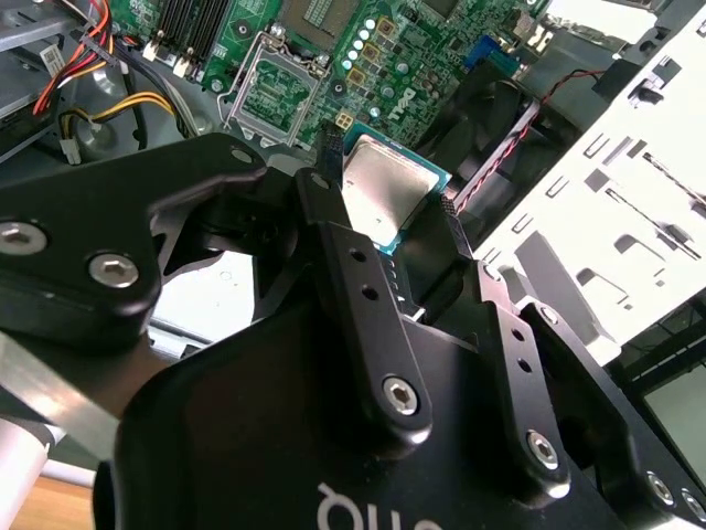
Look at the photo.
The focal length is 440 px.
[request] Which one is deeper in the image, pixel (526, 213) or the cpu located at (381, 192)? Answer in JSON.
[reply] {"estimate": "pixel (526, 213)"}
[request] What distance is pixel (588, 403) from the camera at (cm)? Answer in JSON.
[reply] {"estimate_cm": 10.5}
[request] Estimate the distance between the camera and pixel (138, 229). Report lengths in cm. Answer in JSON.
[reply] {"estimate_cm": 7.4}
